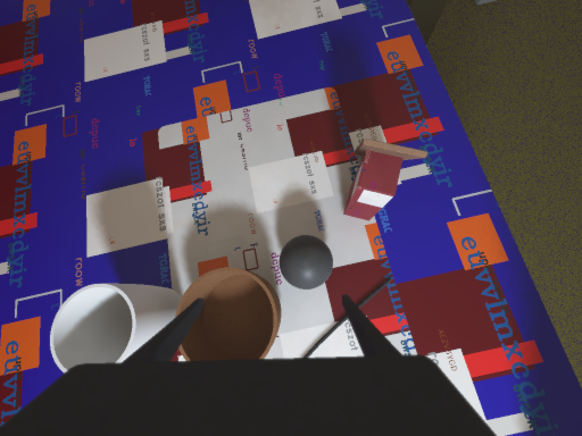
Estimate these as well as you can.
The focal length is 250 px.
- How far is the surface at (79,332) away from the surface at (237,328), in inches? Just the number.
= 7.2
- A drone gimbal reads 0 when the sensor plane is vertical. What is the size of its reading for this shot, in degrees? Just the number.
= 76
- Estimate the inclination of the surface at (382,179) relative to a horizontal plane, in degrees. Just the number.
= 0
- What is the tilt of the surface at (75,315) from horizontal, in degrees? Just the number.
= 89
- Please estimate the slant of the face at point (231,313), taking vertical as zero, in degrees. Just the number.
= 90
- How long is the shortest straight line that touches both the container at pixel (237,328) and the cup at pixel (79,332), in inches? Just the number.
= 0.6
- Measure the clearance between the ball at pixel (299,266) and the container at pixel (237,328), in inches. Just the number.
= 0.8
